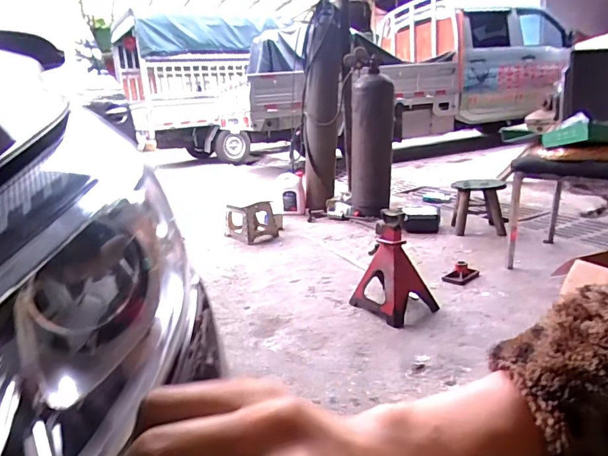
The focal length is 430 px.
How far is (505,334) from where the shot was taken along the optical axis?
1465mm

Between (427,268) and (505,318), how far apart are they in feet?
1.758

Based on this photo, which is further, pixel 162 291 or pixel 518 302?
pixel 518 302

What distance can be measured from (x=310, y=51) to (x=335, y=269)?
129.6 cm

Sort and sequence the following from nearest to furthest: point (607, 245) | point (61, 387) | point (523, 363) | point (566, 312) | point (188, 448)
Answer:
1. point (188, 448)
2. point (61, 387)
3. point (523, 363)
4. point (566, 312)
5. point (607, 245)

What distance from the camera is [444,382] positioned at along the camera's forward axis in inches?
49.04

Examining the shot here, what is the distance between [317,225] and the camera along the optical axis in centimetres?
281.1

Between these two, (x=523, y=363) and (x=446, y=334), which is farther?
(x=446, y=334)

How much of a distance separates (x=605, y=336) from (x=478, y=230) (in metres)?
2.421

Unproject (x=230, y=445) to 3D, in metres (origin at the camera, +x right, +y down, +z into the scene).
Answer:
(-0.027, 0.079, 0.154)

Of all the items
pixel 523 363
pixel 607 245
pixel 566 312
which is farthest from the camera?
pixel 607 245

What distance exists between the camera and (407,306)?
166.6cm

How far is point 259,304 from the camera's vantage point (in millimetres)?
1784

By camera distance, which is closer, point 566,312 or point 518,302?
point 566,312

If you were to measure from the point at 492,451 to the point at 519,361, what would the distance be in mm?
61

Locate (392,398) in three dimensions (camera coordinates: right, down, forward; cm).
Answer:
(24.0, 46.3, 118.4)

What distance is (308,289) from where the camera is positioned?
1.905 m

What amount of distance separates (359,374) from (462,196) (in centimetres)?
133.9

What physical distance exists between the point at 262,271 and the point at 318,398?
91.4cm

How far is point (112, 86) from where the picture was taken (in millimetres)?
2004

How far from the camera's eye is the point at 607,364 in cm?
25.1

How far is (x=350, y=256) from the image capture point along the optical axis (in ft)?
7.418

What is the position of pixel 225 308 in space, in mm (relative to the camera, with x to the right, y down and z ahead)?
(-328, 338, 1764)
